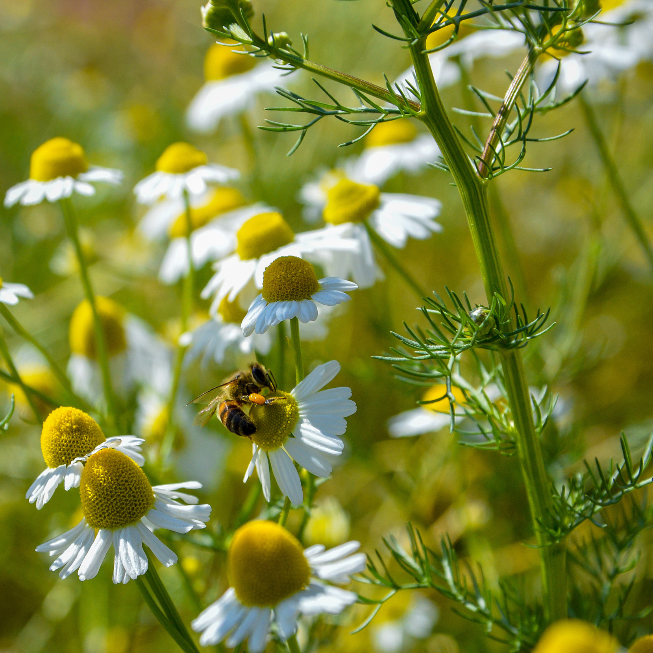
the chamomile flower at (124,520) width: 23 mm.
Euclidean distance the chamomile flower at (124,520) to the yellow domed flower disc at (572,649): 65 mm.
